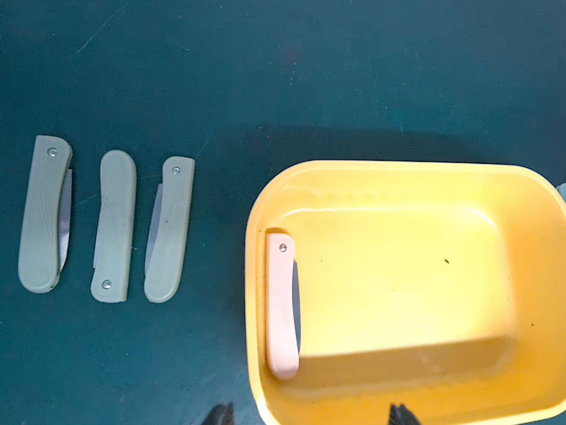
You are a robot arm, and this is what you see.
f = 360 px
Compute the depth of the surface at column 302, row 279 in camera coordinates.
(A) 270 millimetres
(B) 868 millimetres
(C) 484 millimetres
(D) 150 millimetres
A
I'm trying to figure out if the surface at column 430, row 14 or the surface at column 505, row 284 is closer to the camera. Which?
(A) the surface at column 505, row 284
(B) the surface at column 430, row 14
A
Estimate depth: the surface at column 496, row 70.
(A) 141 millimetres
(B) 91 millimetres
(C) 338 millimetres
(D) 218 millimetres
C
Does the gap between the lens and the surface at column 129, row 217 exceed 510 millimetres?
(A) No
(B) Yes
A
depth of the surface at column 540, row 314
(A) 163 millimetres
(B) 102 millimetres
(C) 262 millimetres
C
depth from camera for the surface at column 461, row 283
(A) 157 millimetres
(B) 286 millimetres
B
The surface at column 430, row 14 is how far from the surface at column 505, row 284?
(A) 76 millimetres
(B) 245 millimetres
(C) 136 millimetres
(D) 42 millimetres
B
